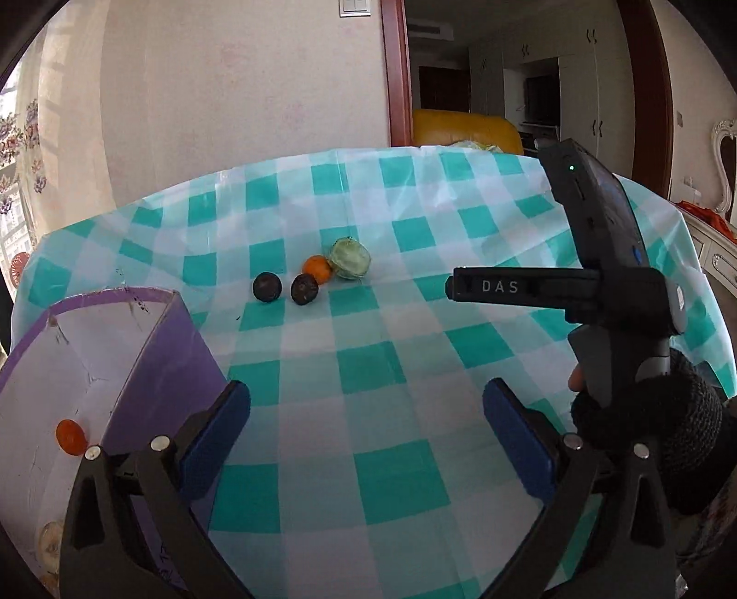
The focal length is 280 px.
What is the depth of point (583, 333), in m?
0.134
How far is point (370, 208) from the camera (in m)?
0.430
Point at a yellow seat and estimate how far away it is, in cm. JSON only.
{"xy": [465, 129], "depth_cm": 120.7}
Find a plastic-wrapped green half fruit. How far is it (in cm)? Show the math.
Pixel: (351, 258)
Opposite edges: (330, 249), (368, 269)
Size in pixels = √((368 - 330)² + (269 - 249)²) = 43 px
Physical size ≈ 5.6 cm
Distance = focal length · physical size / size in pixels = 280 · 5.6 / 43 = 36.5 cm
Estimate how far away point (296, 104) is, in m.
0.652
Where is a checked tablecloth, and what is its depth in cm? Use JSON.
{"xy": [392, 368], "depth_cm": 25.5}
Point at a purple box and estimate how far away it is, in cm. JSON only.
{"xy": [156, 341], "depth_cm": 12.3}
